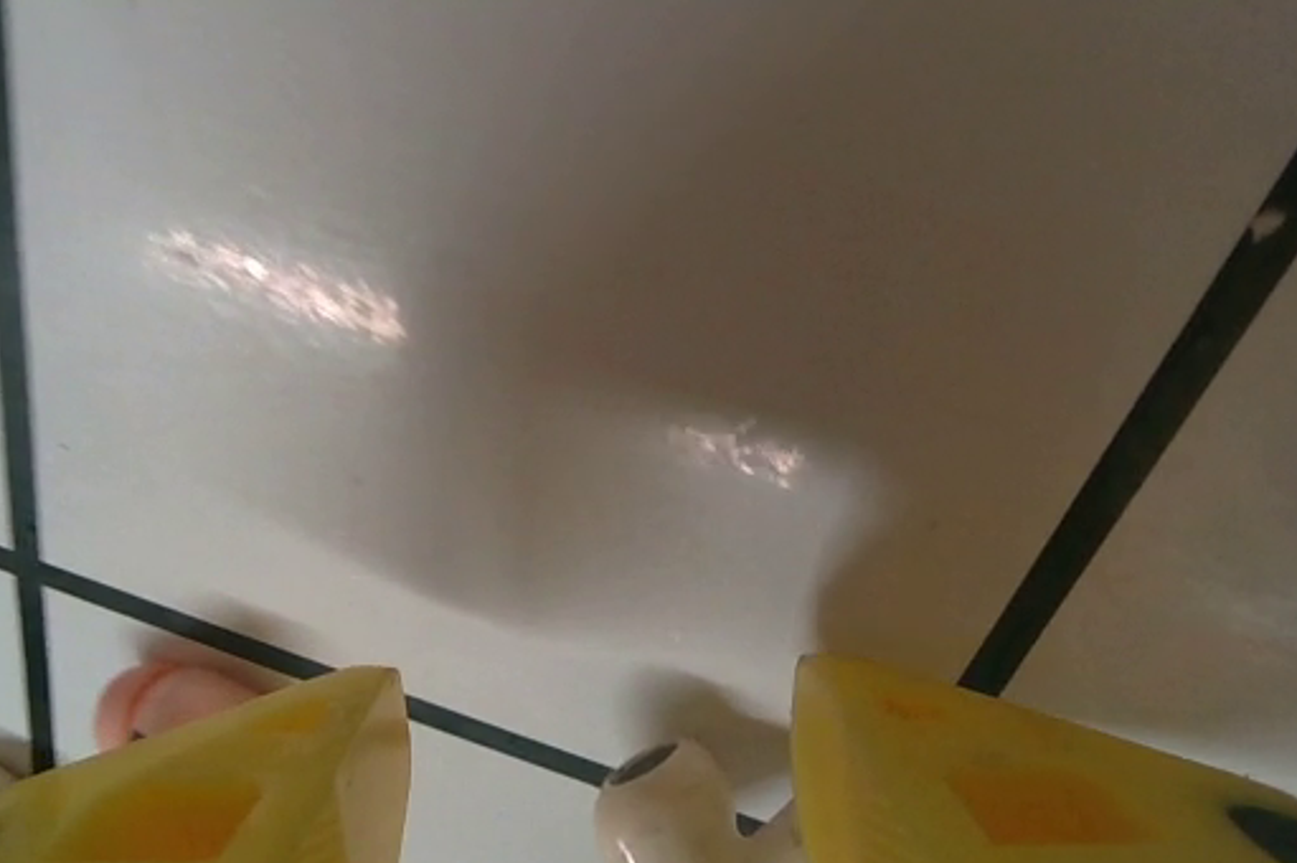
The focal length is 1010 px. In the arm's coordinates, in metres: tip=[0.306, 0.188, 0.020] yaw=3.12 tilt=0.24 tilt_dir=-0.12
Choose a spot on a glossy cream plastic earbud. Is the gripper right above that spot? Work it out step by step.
Glossy cream plastic earbud: pixel (681, 841)
Going straight down, the gripper lands at: (614, 649)
Offset right in the image ≈ 0.008 m
Offset up in the image ≈ -0.014 m
Image right, in the arm's axes = (cos(yaw), sin(yaw)) = (cos(3.12), sin(3.12)) = (-1.000, 0.022)
Image up, in the arm's axes = (-sin(yaw), cos(yaw)) = (-0.022, -1.000)
Move = offset right × image right + offset up × image up = 0.008 × (-1.000, 0.022) + (-0.014) × (-0.022, -1.000) = (-0.008, 0.014) m
New position = tip + move = (0.306, 0.188) + (-0.008, 0.014) = (0.298, 0.202) m
Length of the move = √((-0.008)² + 0.014²) = 0.016 m
Lined up (within 0.02 m)? 0.016 < 0.02, so yes
